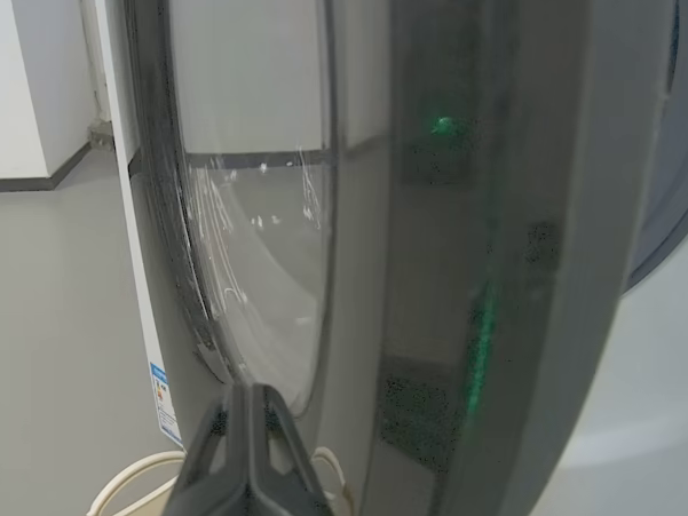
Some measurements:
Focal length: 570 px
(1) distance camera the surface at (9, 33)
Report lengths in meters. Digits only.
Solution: 1.316
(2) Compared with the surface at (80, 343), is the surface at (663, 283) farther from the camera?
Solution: no
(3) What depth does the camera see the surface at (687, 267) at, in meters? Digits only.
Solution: 0.278
